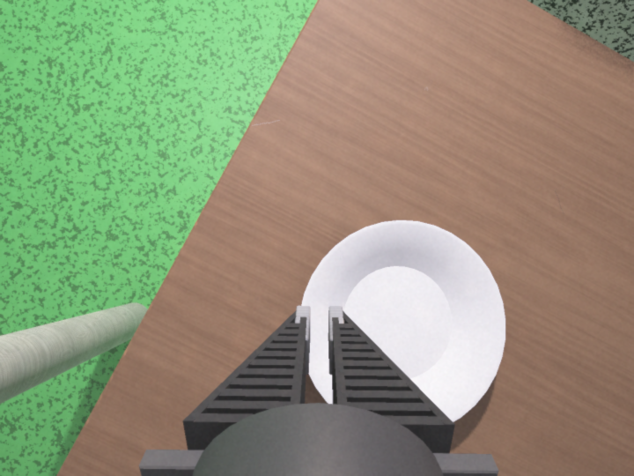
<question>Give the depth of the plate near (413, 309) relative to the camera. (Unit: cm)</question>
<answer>~29.3 cm.</answer>
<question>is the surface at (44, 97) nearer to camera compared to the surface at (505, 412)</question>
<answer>Nope.</answer>
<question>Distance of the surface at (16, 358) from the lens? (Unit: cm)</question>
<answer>~52.2 cm.</answer>
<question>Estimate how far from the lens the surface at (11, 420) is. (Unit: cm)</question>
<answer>~100.5 cm.</answer>
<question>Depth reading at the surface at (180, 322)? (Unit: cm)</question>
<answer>~27.9 cm.</answer>
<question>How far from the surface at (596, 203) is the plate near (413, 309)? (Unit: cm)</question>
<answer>~18.0 cm.</answer>
